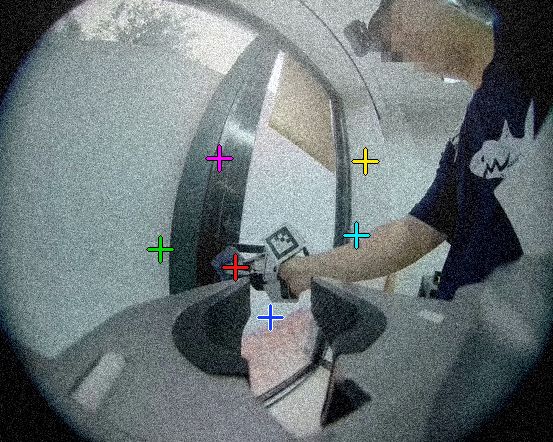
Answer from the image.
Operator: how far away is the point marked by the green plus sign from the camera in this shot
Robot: Maybe 0.230 meters.
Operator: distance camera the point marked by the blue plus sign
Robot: Roughly 0.473 meters from the viewpoint.
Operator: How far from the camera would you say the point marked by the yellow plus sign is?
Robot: It's roughly 0.822 meters from the lens.
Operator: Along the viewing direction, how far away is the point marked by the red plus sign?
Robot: I'd say 0.284 meters.
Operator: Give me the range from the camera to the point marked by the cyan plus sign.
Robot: I'd estimate 0.826 meters.
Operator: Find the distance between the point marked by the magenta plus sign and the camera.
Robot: The camera is 0.305 meters from the point marked by the magenta plus sign.
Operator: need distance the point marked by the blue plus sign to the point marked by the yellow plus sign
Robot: Roughly 1.143 meters.
